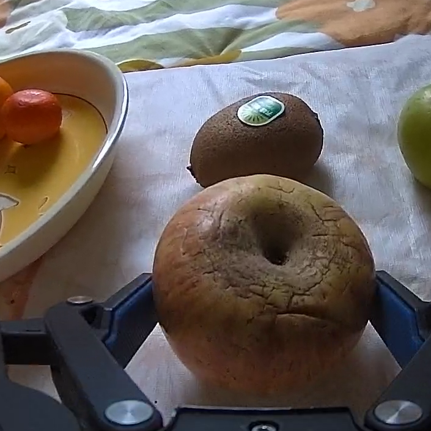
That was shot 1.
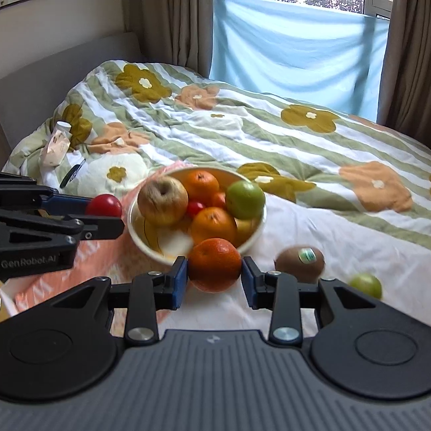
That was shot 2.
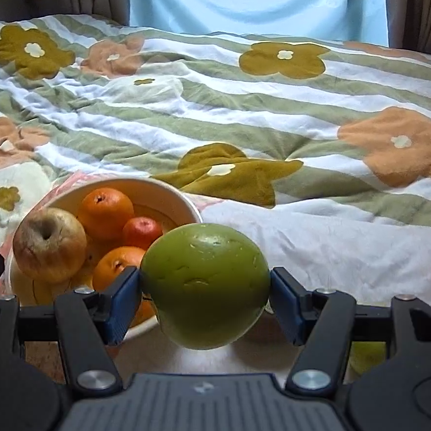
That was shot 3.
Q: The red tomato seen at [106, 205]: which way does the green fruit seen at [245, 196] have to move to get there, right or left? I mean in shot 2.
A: left
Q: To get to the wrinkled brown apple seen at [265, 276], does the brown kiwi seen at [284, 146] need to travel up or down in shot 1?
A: down
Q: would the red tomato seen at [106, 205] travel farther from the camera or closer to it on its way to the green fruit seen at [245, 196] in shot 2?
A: farther
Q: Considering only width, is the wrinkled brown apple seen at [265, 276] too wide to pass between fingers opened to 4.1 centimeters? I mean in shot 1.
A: yes
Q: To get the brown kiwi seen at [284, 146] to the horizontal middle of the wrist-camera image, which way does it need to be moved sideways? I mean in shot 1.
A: left
